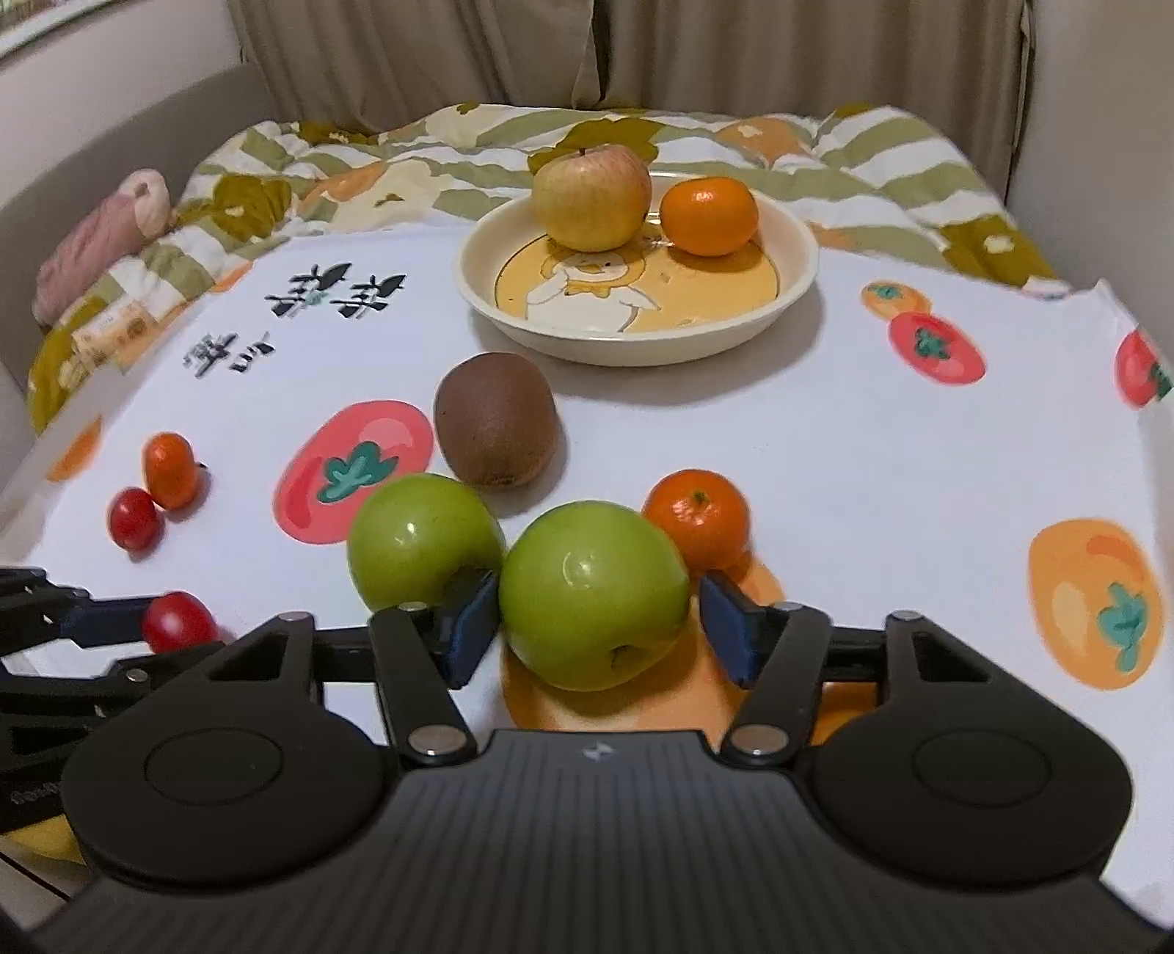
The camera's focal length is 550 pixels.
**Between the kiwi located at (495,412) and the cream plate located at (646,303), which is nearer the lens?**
The kiwi.

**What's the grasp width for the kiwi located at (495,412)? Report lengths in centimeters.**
4.8 cm.

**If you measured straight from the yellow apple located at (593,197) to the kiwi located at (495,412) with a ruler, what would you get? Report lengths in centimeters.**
15.5 cm.

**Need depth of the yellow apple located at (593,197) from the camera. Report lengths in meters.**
0.283 m.

